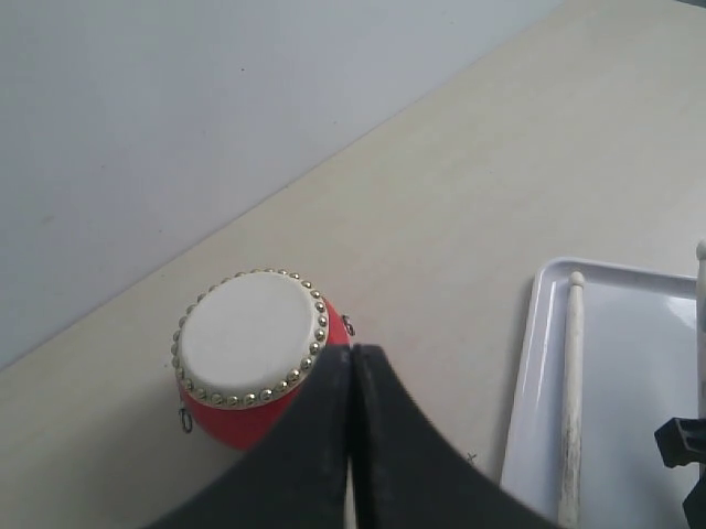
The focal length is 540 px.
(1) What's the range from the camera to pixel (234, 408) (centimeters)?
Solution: The range from the camera to pixel (234, 408) is 38.9cm.
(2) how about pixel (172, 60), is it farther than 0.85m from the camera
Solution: nope
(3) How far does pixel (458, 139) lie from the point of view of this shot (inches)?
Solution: The camera sees pixel (458, 139) at a depth of 27.7in.
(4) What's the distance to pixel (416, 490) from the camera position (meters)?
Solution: The estimated depth of pixel (416, 490) from the camera is 0.066m.
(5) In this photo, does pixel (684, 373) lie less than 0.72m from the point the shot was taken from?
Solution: yep
